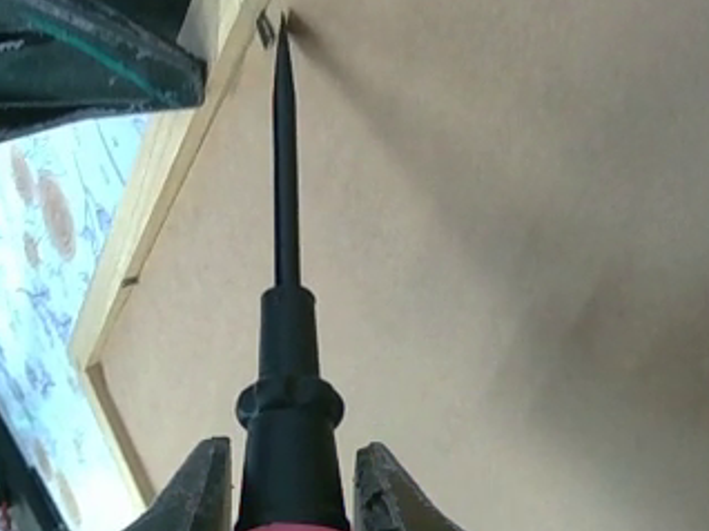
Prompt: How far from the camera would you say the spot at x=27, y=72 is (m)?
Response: 0.195m

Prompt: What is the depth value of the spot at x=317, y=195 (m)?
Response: 0.192m

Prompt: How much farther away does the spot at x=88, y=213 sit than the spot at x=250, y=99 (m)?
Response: 0.131m

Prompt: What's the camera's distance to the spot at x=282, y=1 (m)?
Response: 0.184m

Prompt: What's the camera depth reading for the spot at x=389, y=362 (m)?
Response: 0.187m

